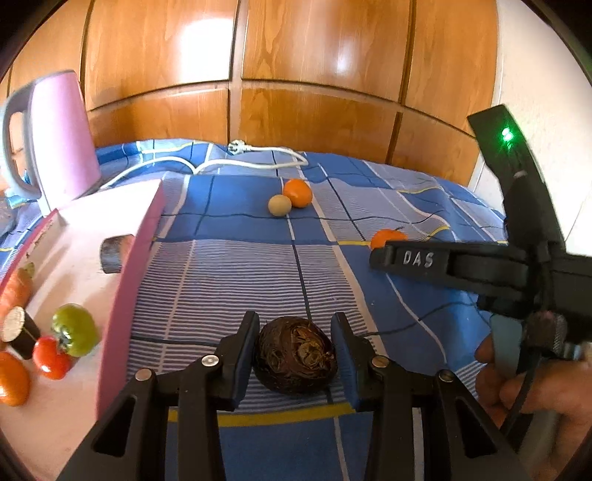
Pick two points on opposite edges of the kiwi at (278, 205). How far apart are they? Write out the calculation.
True size: about 2.7 cm
Edges: (267, 205), (291, 205)
Apparent size = 291 - 267 = 24 px
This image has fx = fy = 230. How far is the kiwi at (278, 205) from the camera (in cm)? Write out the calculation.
Depth = focal length * true size / apparent size = 230 * 2.7 / 24 = 25.9 cm
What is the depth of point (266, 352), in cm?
9.6
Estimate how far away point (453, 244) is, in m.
0.073
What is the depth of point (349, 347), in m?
0.084
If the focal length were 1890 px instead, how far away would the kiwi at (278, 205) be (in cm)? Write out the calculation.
Depth = focal length * true size / apparent size = 1890 * 2.7 / 24 = 212.6 cm
